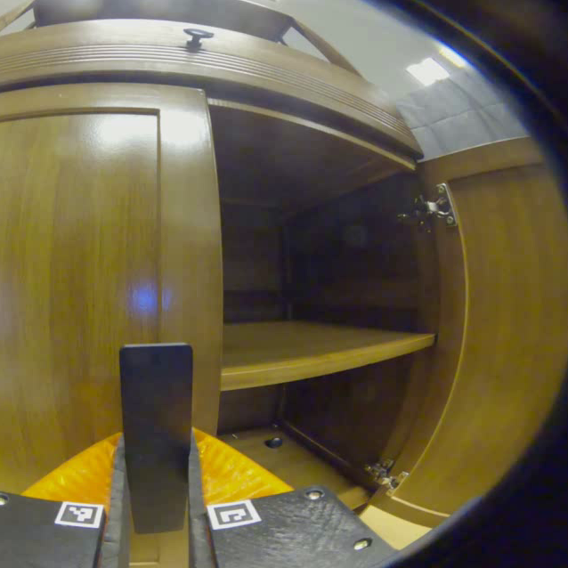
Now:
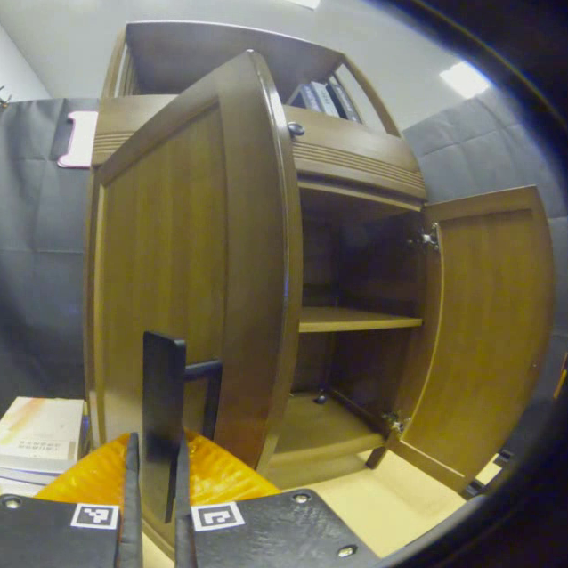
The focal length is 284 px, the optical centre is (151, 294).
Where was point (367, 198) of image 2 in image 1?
[339, 136]
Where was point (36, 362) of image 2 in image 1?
out of view
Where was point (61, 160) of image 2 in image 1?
out of view
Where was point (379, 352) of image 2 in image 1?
[359, 384]
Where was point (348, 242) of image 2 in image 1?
[303, 230]
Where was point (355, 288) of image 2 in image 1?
[317, 292]
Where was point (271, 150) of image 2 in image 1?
moved
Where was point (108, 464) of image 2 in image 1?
on the gripper
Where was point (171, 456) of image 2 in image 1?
on the gripper
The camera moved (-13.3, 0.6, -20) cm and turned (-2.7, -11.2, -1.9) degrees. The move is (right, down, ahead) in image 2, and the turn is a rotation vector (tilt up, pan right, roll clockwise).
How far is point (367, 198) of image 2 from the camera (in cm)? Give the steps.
In image 1: (339, 136)
Lens distortion: too large to triangulate
Estimated depth ≈ 33.9 cm
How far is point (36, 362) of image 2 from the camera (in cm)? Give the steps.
In image 1: out of view, so can't triangulate
Estimated depth ≈ 86.3 cm
